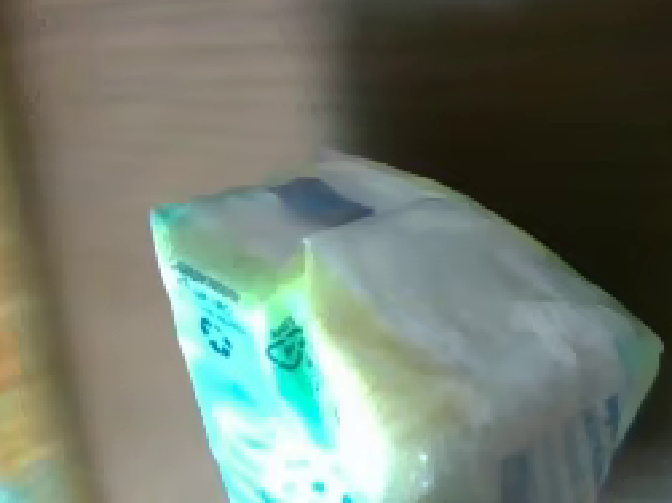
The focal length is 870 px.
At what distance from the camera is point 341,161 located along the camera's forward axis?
10.5cm

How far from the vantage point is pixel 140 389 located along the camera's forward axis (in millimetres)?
180

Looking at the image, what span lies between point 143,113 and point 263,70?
2.7 cm

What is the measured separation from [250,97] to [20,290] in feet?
0.246

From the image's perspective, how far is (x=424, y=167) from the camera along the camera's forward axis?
0.105 m

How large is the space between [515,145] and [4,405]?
12.6 centimetres

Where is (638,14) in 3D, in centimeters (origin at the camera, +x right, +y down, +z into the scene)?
(2.9, -2.2, 7.9)

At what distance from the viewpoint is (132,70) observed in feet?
0.420

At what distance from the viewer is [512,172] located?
9.7cm

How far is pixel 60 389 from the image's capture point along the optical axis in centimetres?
20.0

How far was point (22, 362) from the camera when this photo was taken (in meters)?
0.178

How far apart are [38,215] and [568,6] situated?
114mm

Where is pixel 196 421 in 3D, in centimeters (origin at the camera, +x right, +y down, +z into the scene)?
(-2.6, 3.3, 17.3)

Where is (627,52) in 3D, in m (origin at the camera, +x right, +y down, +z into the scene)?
(0.028, -0.019, 0.082)

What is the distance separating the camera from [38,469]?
0.198m

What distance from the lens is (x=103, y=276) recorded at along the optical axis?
6.47 inches
